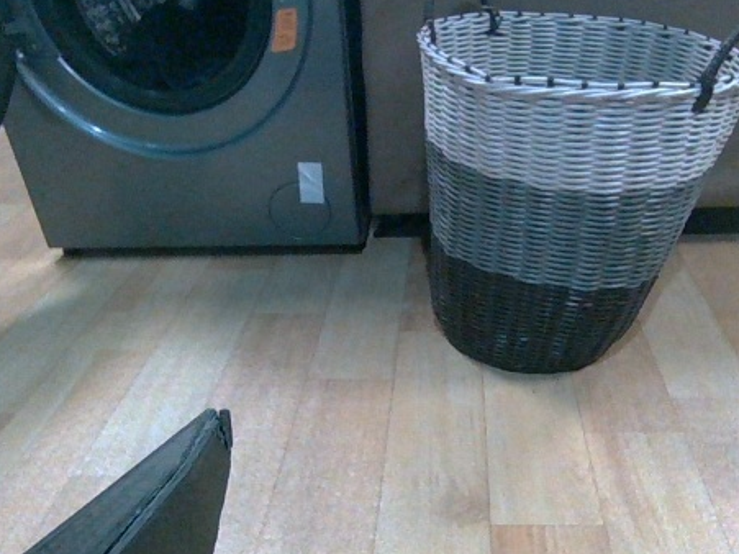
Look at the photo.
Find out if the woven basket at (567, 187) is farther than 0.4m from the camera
yes

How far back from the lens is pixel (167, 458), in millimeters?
91

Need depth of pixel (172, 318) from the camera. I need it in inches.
41.7

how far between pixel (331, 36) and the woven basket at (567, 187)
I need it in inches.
17.5

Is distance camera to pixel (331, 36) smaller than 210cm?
yes

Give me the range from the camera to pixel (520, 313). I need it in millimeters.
863

